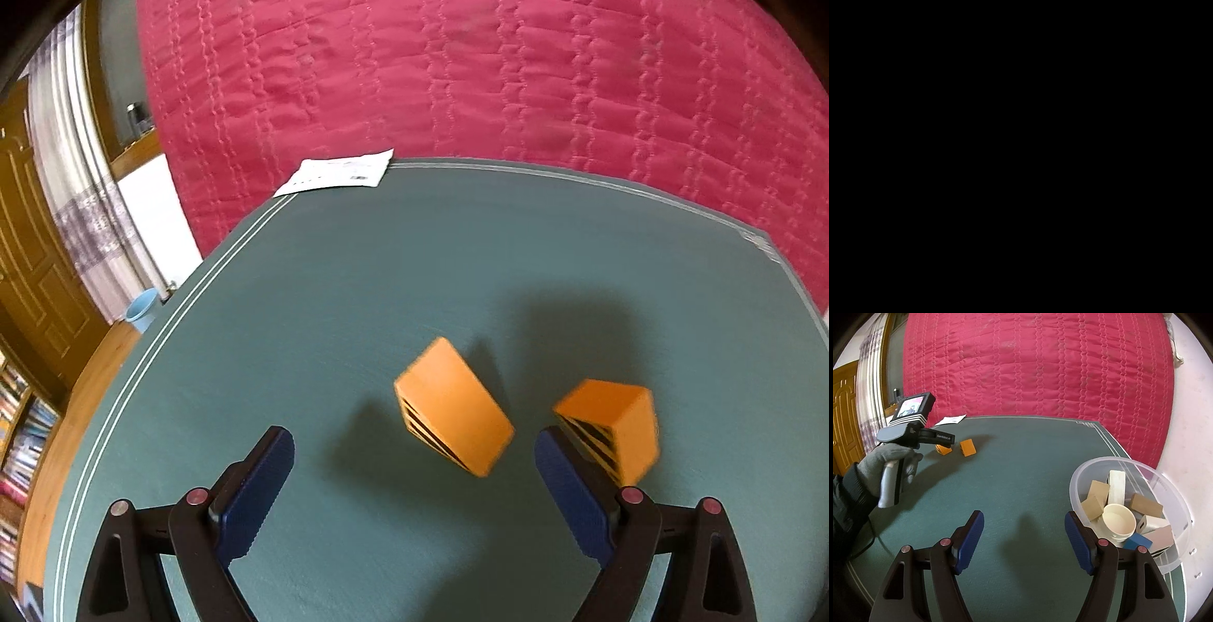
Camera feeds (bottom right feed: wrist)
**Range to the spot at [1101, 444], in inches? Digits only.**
14.9

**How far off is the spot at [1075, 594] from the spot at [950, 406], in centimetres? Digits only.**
88.9

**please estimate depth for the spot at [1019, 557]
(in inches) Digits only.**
5.6

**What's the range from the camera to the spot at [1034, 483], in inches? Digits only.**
9.6

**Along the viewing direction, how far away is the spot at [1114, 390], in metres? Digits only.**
0.506

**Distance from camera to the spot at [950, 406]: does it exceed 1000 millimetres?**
No

